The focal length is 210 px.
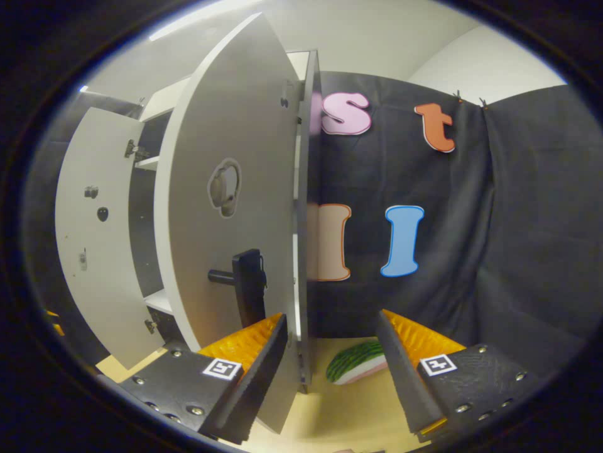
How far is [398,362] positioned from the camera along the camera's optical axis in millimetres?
68

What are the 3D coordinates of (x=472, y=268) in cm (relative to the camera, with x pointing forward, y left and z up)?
(66.5, -77.8, -22.2)

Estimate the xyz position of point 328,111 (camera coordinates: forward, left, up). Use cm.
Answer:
(66.7, -9.0, 51.3)

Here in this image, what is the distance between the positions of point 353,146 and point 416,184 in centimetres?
29.4

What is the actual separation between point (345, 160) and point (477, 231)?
686 mm

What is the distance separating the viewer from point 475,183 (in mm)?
618

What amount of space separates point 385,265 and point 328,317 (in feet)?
1.193

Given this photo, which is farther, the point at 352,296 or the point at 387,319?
the point at 352,296

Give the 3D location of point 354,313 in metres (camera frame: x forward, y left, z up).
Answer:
(0.781, -0.221, -0.431)

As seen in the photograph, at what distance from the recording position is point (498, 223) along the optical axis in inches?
22.48

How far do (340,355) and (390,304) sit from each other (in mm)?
344

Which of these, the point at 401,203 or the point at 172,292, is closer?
the point at 172,292

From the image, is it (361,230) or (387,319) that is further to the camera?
(361,230)

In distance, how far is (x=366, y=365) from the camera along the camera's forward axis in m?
0.483

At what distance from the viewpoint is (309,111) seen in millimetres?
337

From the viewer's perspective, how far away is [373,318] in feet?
2.532

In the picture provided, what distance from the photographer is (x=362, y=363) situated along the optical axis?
1.592 ft

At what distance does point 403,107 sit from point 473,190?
51.5 cm

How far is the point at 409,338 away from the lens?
3.28 inches

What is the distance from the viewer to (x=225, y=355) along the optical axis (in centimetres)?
8.2

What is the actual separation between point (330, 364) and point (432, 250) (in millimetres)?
649
